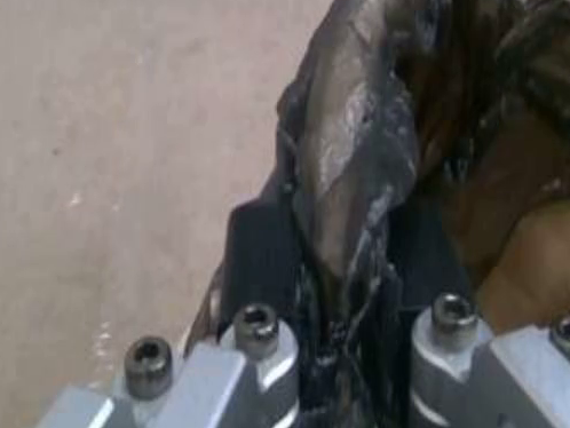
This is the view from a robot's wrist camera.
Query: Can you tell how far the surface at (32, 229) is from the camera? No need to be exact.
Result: 77 centimeters.
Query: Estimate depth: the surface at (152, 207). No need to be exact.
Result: 79 centimeters.
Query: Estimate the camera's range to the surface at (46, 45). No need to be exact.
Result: 102 centimeters.
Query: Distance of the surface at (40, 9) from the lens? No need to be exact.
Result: 108 centimeters.
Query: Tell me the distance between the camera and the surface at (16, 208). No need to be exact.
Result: 79 centimeters.
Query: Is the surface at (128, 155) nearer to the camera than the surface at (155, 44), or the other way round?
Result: The surface at (128, 155).
